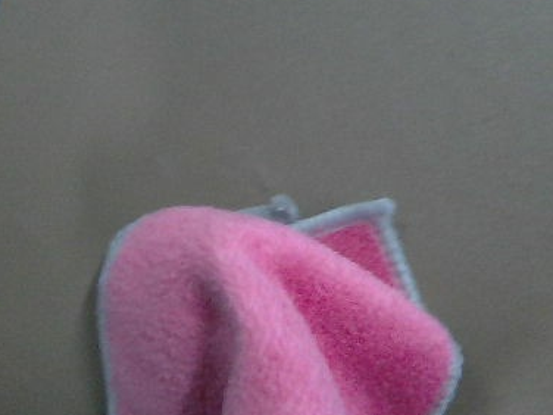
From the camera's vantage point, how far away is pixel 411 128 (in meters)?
0.207

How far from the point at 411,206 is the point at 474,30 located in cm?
5.6

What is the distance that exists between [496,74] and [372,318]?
82 mm

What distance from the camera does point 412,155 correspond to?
0.680 feet

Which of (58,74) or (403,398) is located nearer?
(403,398)

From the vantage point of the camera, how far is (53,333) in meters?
0.224

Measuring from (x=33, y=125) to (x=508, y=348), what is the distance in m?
0.165

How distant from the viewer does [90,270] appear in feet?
0.725

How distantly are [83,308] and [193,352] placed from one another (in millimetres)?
52

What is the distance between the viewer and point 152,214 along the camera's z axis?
0.212m

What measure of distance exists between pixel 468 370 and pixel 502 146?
6.9 centimetres

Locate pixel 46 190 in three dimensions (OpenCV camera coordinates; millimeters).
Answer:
(-75, -6, 221)

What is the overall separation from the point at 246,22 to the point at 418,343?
10.9 cm

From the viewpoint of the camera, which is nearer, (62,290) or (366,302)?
(366,302)

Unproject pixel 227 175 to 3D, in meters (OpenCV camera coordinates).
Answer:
(-0.016, -0.010, 0.214)

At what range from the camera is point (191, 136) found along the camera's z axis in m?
0.215

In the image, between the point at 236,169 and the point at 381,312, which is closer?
the point at 381,312

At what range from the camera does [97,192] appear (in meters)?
0.219

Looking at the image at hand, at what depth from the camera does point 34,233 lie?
0.730ft

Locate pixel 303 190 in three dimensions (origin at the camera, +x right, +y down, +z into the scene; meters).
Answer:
(0.008, -0.005, 0.211)

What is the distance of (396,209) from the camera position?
0.684ft
